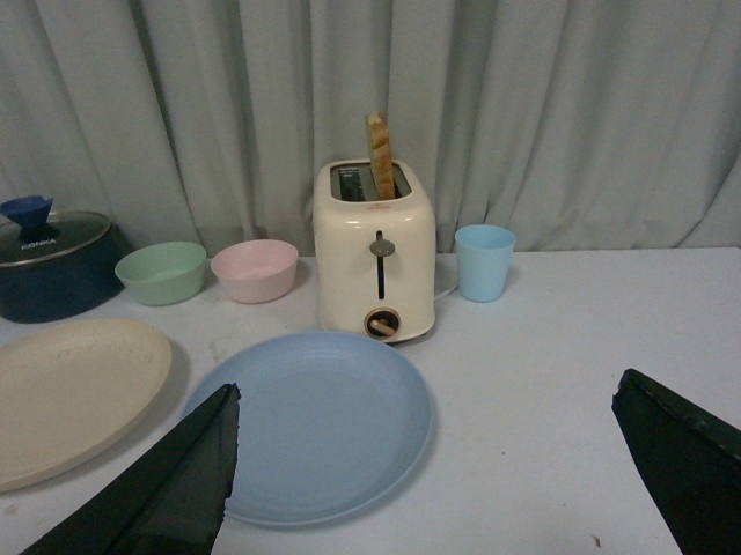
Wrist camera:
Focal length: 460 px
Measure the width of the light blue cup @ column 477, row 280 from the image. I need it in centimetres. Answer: It's about 6.5 cm across.
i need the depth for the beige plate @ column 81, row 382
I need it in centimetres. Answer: 48.2 cm.
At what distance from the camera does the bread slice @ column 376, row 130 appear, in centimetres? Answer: 49.9 cm, roughly.
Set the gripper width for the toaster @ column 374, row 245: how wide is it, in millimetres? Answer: 127 mm wide.
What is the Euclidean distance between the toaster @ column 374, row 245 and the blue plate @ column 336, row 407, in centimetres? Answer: roughly 16.1 cm
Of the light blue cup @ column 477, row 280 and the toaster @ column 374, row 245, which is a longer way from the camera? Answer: The light blue cup is the farther one.
